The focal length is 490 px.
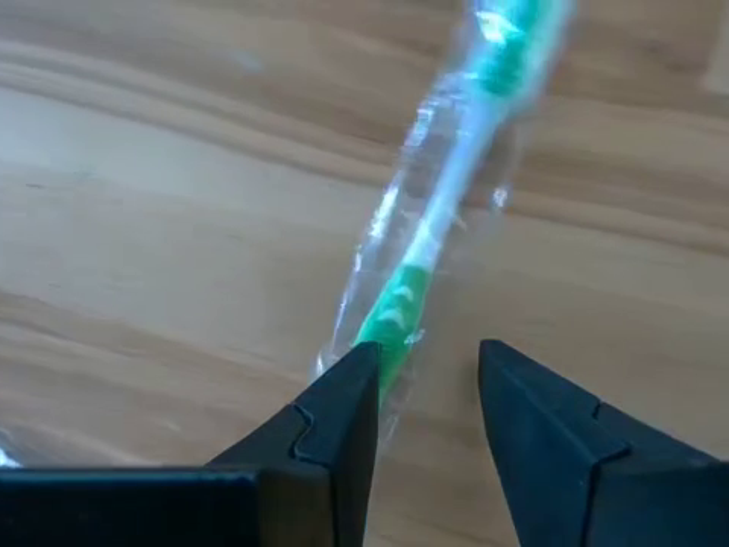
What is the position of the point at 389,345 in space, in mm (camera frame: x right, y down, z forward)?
(5, 15, 104)

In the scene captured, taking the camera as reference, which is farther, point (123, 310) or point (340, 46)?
point (123, 310)

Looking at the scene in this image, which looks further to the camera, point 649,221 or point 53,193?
point 53,193

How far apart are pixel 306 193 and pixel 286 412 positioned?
50 mm

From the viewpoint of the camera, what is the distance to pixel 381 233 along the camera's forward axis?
0.336 ft

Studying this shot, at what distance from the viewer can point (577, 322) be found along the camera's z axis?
0.097 m

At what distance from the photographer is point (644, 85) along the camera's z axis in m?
0.087

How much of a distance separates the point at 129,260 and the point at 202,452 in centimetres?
4.9

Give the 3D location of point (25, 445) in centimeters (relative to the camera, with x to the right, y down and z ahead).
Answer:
(-9.0, 4.6, 13.4)

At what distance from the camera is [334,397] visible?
0.076m

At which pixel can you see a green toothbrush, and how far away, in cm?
(448, 198), 9.8 cm

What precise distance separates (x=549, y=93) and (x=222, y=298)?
0.266 ft

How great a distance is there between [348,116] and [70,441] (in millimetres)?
109

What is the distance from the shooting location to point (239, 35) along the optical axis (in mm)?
103

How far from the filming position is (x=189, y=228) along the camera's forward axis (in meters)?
0.113

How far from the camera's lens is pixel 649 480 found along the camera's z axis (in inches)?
1.91

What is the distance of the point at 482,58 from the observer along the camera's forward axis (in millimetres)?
92

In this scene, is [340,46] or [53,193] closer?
[340,46]
